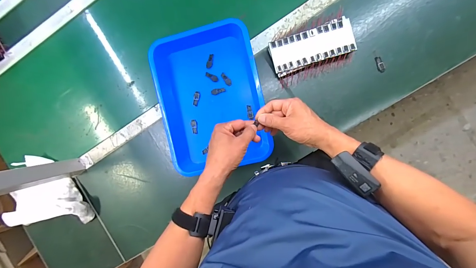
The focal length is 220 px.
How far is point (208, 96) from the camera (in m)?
0.571
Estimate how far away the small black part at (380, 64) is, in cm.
56.3
